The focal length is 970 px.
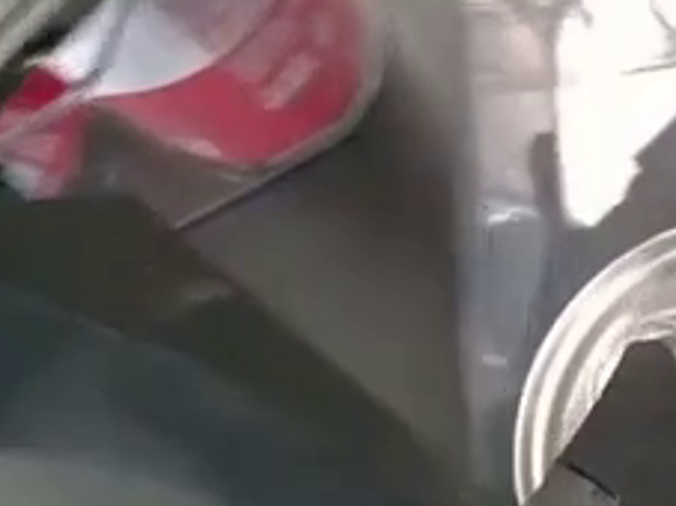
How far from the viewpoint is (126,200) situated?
111 millimetres

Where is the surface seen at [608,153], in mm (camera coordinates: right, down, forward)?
(65, -24, 225)

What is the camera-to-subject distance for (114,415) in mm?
91

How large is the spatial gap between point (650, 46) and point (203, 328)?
167 millimetres

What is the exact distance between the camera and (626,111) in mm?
225

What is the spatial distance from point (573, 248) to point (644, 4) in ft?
0.210

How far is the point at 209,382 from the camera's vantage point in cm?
9.0

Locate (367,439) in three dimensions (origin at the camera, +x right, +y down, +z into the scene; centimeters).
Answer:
(0.3, 1.8, 9.8)

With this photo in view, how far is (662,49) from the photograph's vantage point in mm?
224

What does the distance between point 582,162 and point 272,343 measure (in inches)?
5.72

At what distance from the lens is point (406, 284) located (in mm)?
237

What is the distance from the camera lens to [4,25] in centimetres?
11.0

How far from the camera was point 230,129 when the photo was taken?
0.234 m

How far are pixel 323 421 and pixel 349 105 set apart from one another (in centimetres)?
16.0

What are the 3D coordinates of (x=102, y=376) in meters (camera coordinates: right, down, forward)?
(-0.019, 0.010, 0.090)

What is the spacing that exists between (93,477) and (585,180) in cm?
13.9

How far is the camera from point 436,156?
23.9 cm
